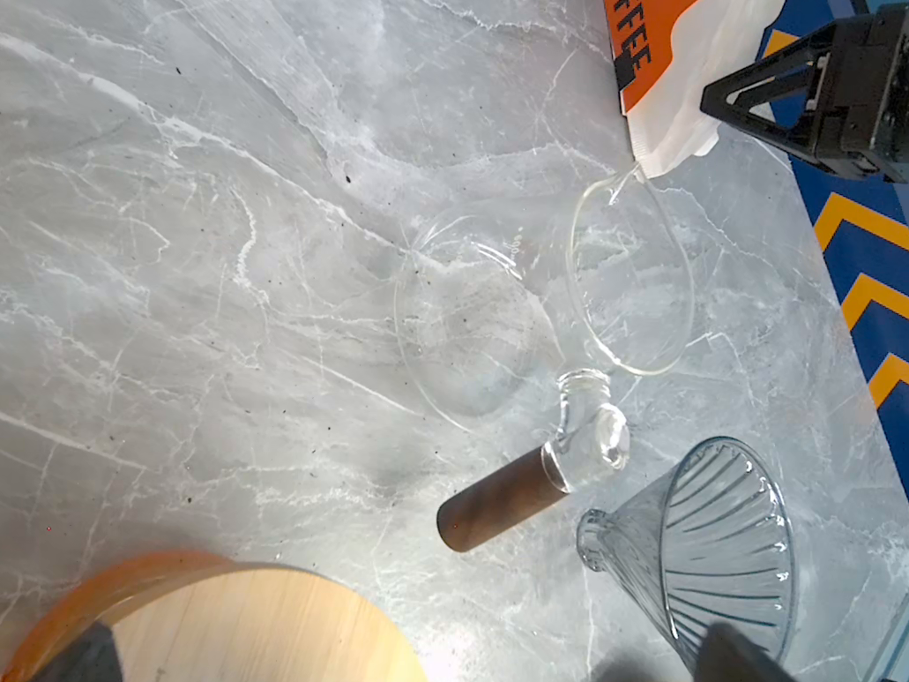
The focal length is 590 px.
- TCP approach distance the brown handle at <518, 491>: 4.7in
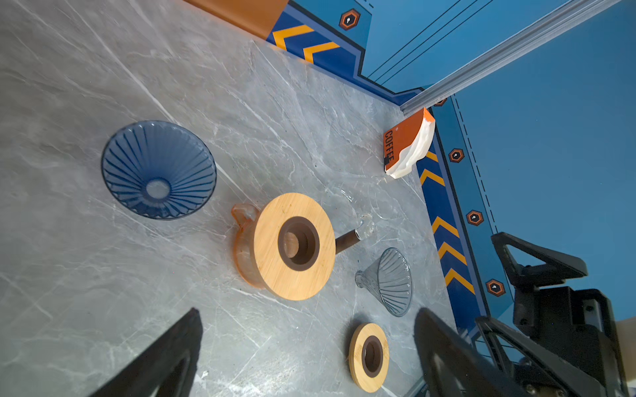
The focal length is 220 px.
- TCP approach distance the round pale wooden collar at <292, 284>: 4.8in
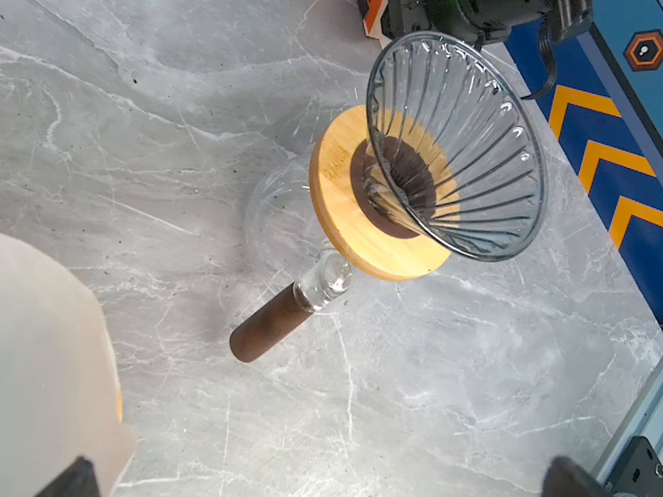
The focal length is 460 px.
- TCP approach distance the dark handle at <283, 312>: 5.8in
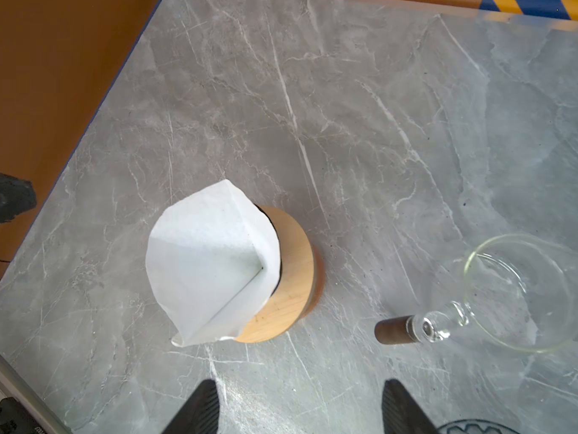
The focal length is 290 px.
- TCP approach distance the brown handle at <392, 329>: 5.0in
